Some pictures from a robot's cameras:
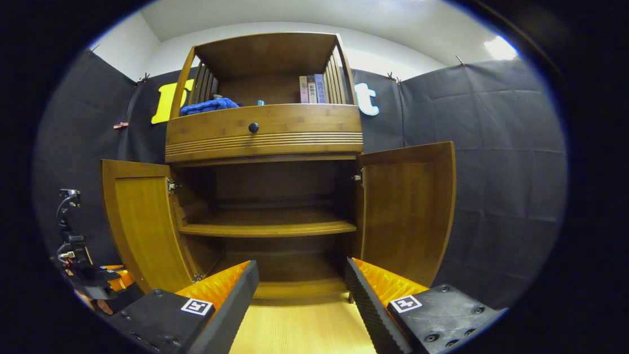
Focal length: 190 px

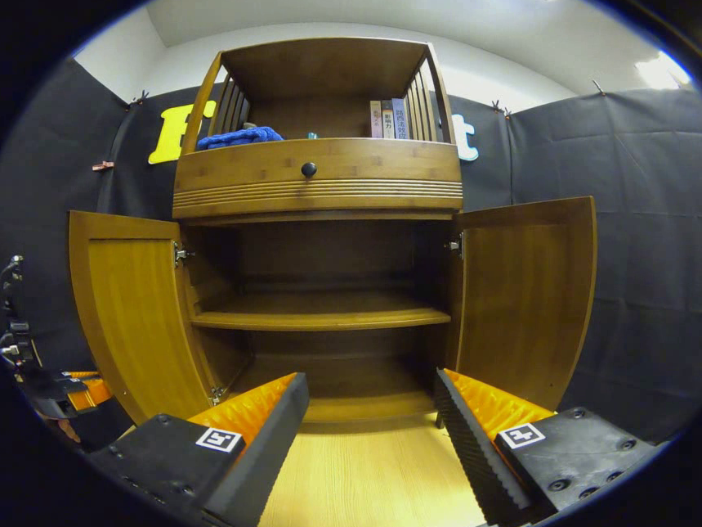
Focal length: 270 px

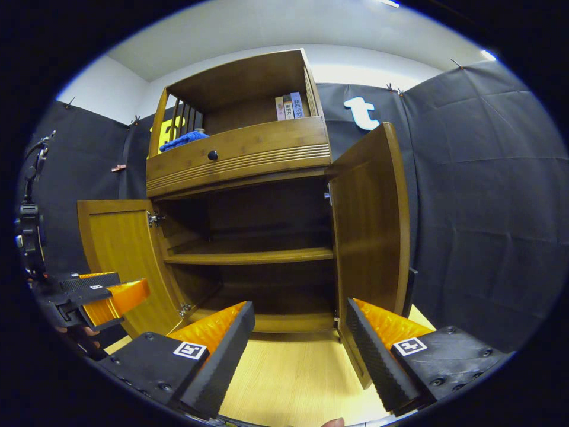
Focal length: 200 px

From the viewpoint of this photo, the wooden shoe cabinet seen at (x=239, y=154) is 447 millimetres away.
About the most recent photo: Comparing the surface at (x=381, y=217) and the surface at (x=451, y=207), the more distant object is the surface at (x=451, y=207).
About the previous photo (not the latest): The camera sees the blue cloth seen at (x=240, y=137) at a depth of 456 millimetres.
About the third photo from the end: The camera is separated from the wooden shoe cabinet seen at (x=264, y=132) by 434 millimetres.
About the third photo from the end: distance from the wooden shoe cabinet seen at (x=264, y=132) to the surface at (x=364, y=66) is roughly 1231 millimetres
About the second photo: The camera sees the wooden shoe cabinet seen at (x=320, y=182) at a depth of 435 millimetres.
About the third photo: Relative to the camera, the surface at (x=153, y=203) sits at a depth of 520 millimetres.
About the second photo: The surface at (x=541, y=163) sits 914 millimetres from the camera.
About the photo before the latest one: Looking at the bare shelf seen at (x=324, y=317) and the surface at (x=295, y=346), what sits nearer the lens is the bare shelf seen at (x=324, y=317).
